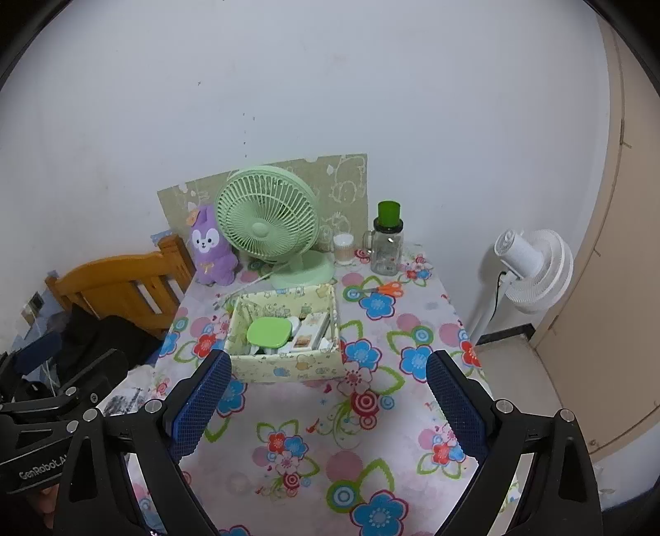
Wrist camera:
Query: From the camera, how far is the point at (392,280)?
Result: 63.4 cm
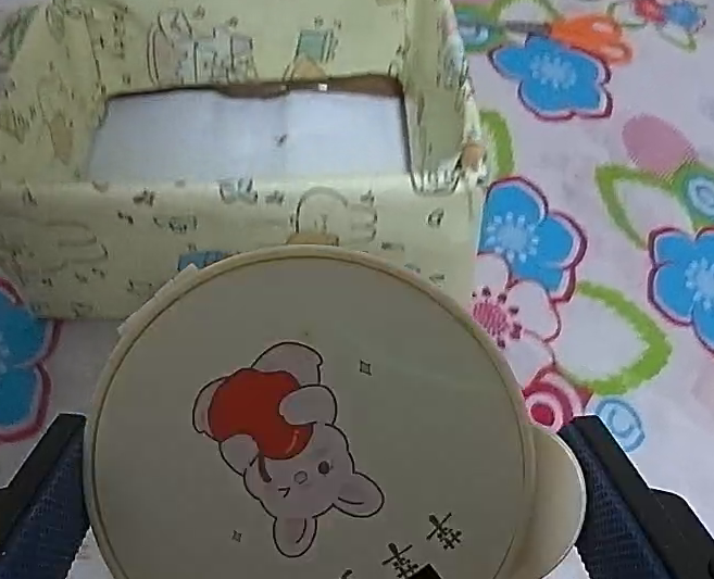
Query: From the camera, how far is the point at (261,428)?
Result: 10.4 cm
